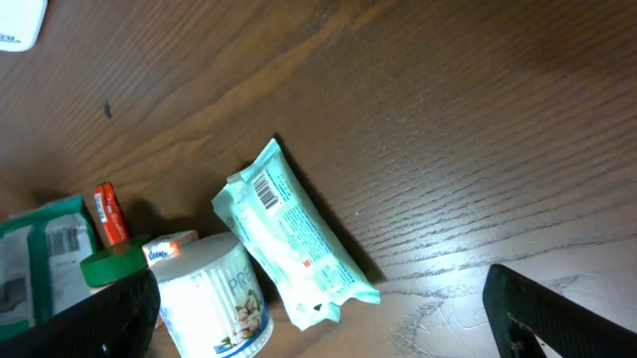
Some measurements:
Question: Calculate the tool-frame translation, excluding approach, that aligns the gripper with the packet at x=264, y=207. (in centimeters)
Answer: 3.8 to the left and 4.5 down

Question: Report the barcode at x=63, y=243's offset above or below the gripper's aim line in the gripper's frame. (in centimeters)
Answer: 15.6 down

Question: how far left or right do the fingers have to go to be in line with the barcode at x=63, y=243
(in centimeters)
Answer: 29.9 to the left

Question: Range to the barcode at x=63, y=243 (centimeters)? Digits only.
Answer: 37.7

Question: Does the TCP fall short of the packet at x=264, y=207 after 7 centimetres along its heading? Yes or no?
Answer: yes

